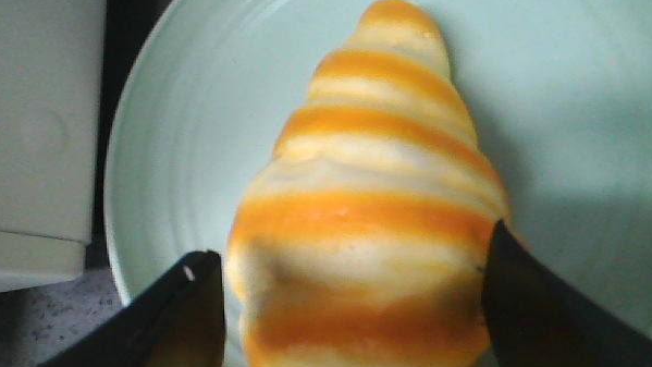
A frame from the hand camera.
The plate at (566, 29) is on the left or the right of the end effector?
right

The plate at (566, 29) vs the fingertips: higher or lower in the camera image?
higher

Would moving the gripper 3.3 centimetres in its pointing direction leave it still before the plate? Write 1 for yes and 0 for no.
1

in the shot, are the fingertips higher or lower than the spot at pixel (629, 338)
higher

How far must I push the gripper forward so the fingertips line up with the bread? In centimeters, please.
1.1

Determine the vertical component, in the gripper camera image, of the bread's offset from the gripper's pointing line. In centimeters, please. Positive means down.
-0.9

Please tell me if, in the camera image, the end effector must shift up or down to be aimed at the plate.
up

